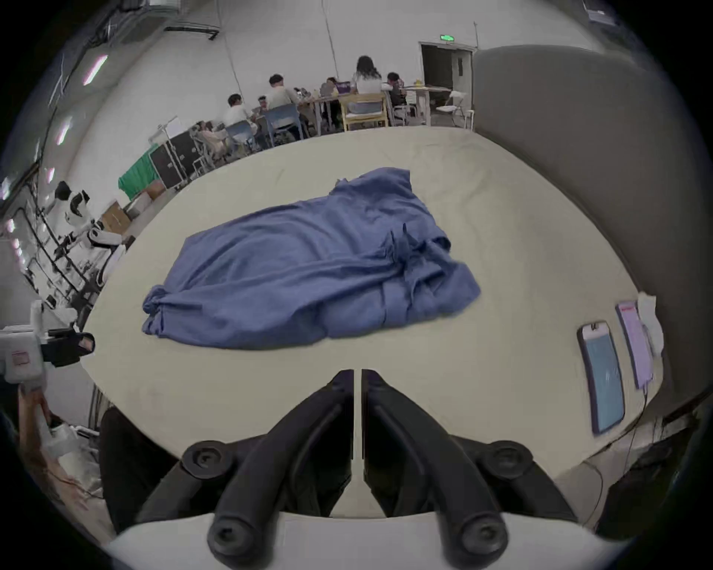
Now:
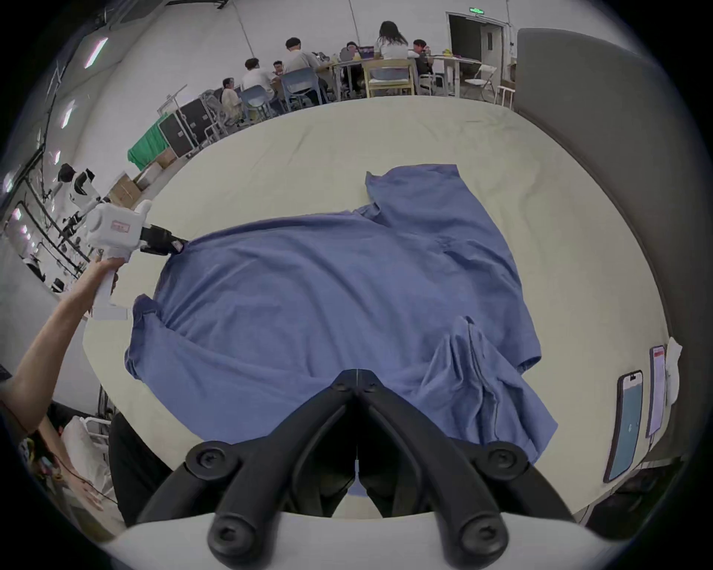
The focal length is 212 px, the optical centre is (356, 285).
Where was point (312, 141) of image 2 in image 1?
[292, 172]
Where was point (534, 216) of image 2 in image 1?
[473, 211]
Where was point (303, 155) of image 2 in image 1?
[284, 183]
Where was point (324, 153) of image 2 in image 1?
[301, 181]
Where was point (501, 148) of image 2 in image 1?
[451, 164]
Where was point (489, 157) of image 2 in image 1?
[439, 172]
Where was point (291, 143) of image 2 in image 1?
[274, 174]
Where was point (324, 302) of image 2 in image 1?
[296, 283]
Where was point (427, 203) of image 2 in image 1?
[379, 211]
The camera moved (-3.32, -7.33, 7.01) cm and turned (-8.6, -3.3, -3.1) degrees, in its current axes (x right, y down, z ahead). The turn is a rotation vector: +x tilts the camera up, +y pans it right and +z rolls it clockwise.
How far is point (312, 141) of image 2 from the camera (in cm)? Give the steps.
Match in image 1: (292, 172)
Lens distortion: too large to triangulate
Depth by eye ≈ 53.2 cm
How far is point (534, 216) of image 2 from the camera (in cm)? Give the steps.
Match in image 1: (473, 211)
Lens distortion: too large to triangulate
Depth by eye ≈ 26.3 cm
